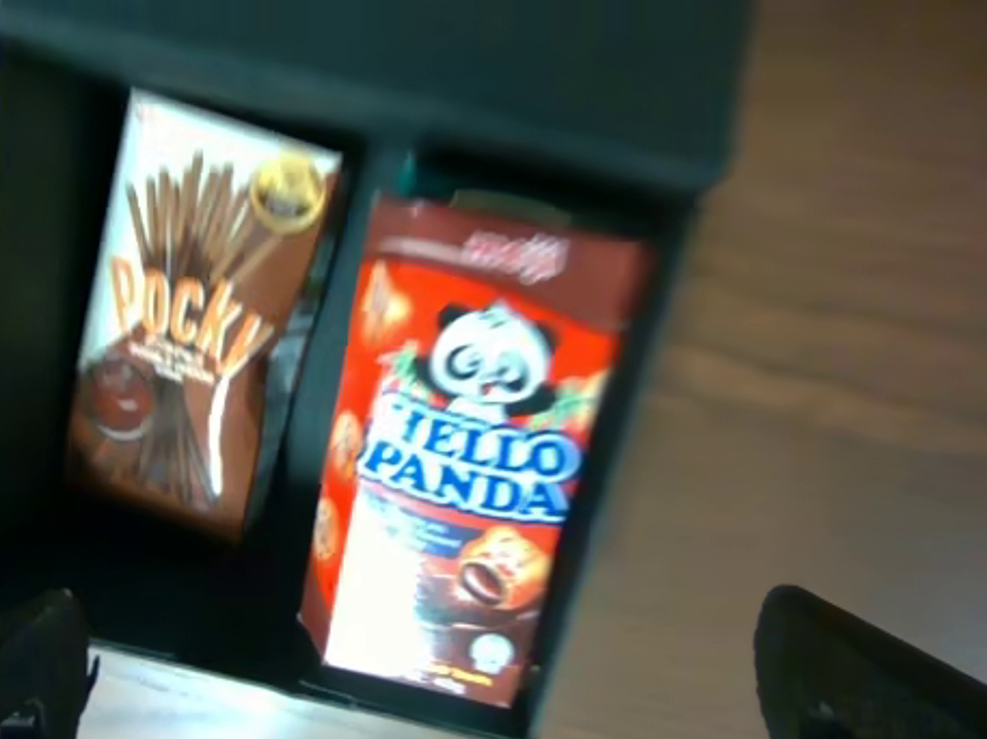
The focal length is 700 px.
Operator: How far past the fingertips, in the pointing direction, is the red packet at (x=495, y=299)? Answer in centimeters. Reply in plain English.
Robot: I'd say 10.5cm.
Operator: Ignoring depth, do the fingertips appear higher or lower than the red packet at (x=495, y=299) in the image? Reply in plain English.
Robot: In the image, the fingertips appear lower than the red packet at (x=495, y=299).
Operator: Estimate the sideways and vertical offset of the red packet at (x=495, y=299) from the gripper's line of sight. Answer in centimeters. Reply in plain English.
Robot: Correction is 2.2cm to the right and 1.5cm up.
